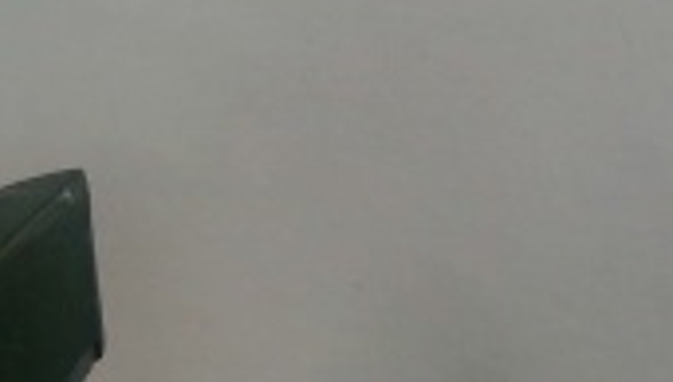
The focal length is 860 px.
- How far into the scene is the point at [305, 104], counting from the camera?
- The depth is 17.4 cm.
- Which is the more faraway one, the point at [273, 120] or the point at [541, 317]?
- The point at [273, 120], by depth.
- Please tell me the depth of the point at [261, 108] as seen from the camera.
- I'd estimate 17.4 cm.
